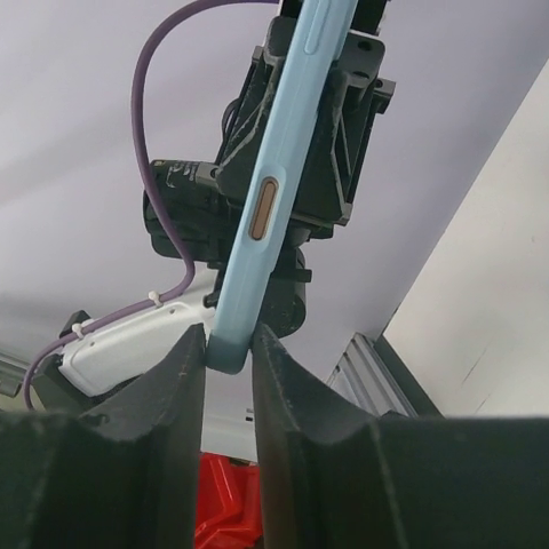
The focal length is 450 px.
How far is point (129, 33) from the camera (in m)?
0.622
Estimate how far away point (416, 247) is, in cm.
74.9
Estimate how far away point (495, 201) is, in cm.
57.1
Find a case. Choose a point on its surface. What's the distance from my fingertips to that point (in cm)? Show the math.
Where the fingertips would meet: pixel (229, 333), depth ≈ 14.9 cm
Case: pixel (276, 183), depth ≈ 13.0 cm
Ahead = object depth - fingertip depth = 13.0 - 14.9 = -1.9 cm
Right of the fingertips ≈ 1.4 cm
Down from the fingertips ≈ -4.6 cm
Total distance = √(ahead² + right² + down²) = √((-1.9)² + 1.4² + (-4.6)²) = 5.2 cm
